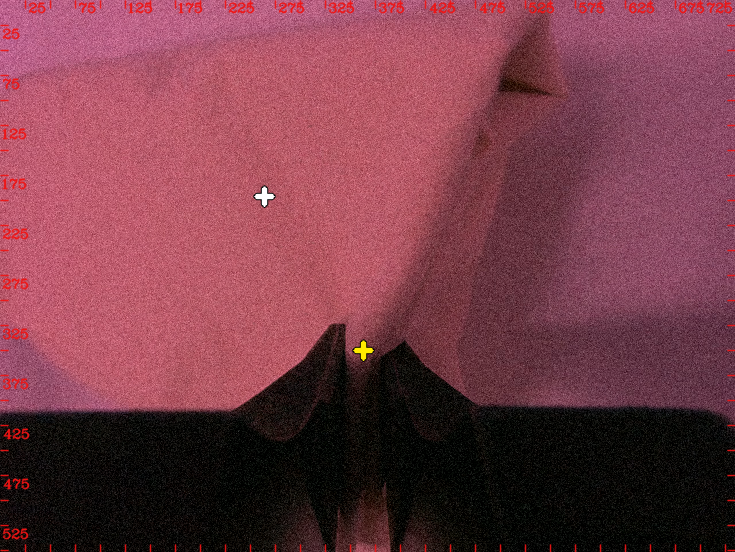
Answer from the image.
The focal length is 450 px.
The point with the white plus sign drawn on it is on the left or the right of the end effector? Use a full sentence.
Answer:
Compared with the jaws, the point with the white plus sign drawn on it is off to the left.
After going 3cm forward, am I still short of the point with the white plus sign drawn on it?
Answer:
yes
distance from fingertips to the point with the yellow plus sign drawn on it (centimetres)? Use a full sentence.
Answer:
From the fingertips, the distance to the point with the yellow plus sign drawn on it comes to 3.6cm.
